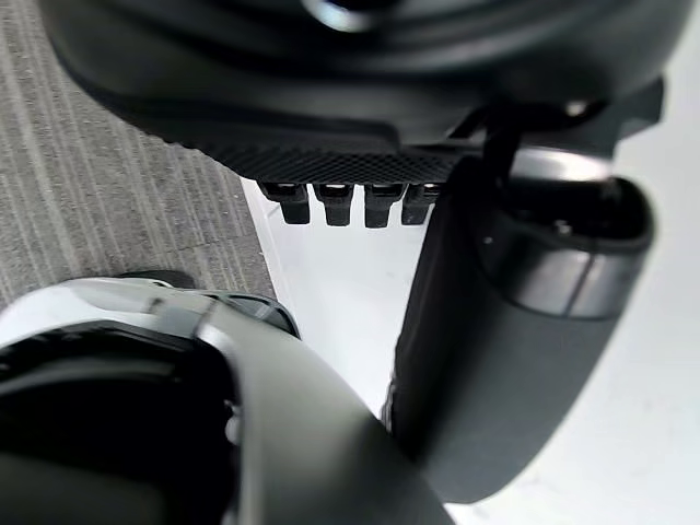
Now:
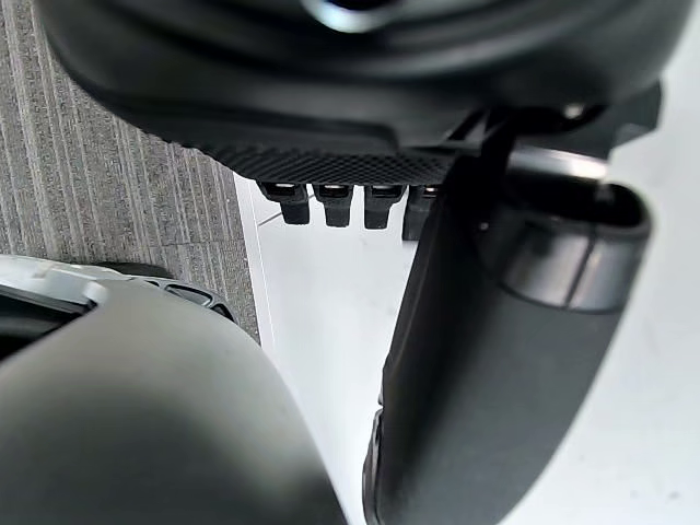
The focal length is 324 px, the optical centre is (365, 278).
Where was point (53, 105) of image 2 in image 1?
[54, 124]
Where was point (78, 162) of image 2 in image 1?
[86, 178]
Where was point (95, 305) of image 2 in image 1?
hidden
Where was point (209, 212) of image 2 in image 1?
[219, 211]
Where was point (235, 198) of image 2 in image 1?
[243, 194]
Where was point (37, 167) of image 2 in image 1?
[48, 188]
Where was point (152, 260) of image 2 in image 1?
[171, 266]
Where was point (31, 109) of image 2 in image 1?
[34, 132]
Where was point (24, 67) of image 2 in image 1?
[22, 90]
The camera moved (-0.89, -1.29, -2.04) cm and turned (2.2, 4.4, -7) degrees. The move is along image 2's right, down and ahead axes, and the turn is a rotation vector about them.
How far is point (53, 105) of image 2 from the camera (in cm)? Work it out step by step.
Match in image 1: (54, 124)
Lens distortion: too large to triangulate
Depth by eye: about 46.7 cm
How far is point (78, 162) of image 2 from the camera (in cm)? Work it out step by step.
Match in image 1: (86, 178)
Lens distortion: small
Corrected for the turn = (86, 178) rotated by (-2.2, -4.4, 7) degrees = (59, 148)
Disparity in x = 59 - 78 = -19 px
Pixels from centre = 59 - 365 = -306 px
Depth = (focal length * move right - pixels from centre * move ahead) / disparity = (324 * (-0.89) - (-306) * (-2.04)) / (-19) = (-288.36 - 624.24) / (-19) = -912.6 / (-19) = 48.0 cm
